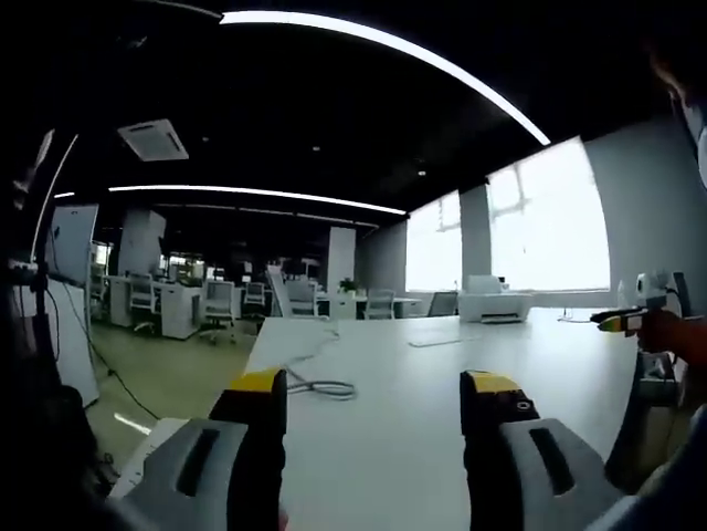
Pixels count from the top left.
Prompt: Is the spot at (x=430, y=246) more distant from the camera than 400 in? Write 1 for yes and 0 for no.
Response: 0

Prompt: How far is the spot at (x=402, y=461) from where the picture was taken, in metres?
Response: It's about 0.156 m away.

